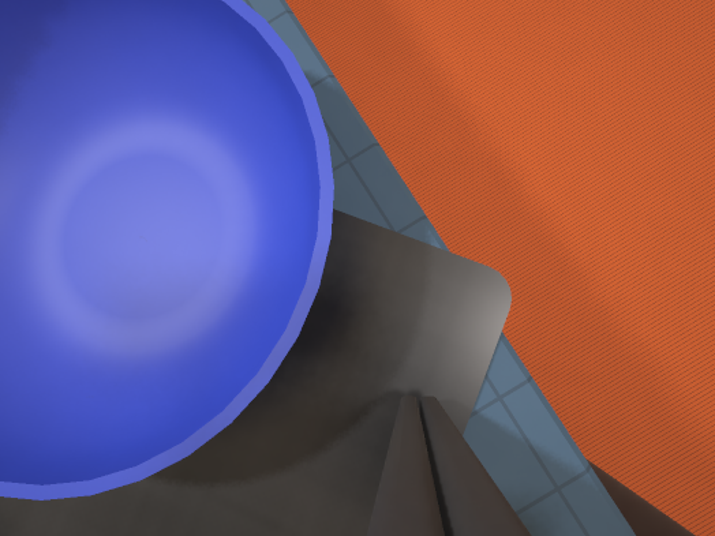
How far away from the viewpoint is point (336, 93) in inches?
5.27

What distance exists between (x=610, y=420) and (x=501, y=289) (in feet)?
3.45

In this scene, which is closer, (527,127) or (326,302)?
(326,302)

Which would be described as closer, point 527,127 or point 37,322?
point 37,322

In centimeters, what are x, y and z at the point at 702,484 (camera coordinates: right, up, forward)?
(76.7, -48.4, 91.0)

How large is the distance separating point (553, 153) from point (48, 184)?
3.690 ft

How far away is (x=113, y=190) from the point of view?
131 millimetres

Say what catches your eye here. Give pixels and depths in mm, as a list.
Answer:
- bowl (111,221): 130 mm

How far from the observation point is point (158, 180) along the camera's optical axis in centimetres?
13.0

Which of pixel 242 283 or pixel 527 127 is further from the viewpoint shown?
pixel 527 127

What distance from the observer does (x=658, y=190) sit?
1.01 meters

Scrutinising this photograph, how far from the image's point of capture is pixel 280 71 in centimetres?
10.2

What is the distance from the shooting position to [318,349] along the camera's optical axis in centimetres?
12.1

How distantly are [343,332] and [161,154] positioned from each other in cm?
7.8

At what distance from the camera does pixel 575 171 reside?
104.3 centimetres

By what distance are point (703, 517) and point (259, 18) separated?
1.28m

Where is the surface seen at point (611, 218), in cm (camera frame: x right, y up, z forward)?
(62.0, 11.8, 101.6)

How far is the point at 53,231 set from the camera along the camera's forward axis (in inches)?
5.18
